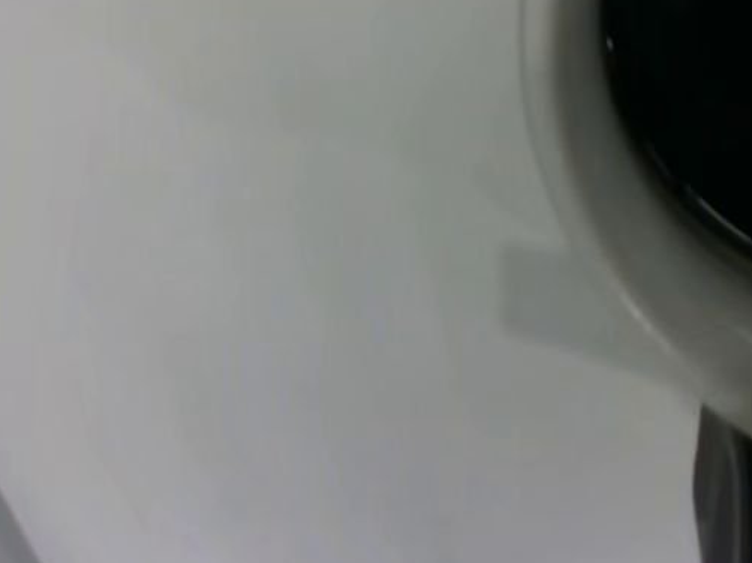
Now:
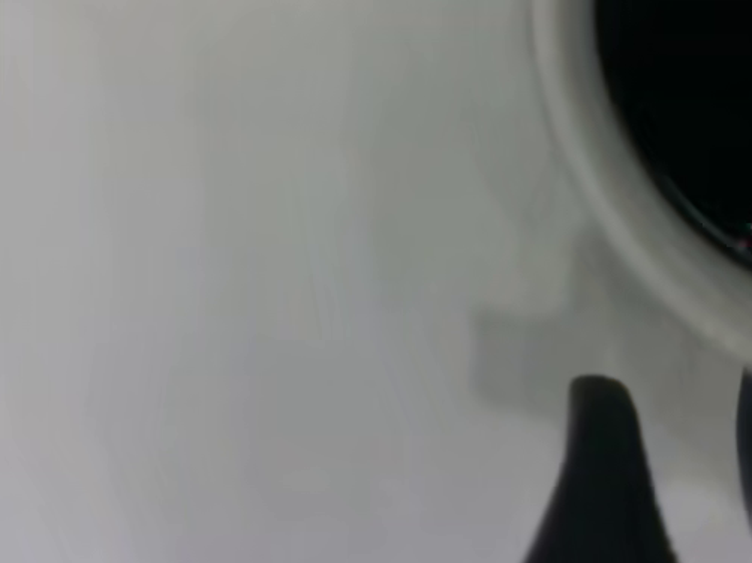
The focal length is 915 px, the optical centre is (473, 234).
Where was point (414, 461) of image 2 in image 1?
out of view
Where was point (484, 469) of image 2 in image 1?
out of view
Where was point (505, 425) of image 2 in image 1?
out of view
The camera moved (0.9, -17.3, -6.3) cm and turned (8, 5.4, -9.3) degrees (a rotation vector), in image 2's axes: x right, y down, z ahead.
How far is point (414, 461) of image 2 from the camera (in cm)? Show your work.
In image 1: out of view, so can't triangulate
Depth by eye ≈ 22.8 cm
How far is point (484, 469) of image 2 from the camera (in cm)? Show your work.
In image 1: out of view, so can't triangulate
Depth by eye ≈ 22.3 cm
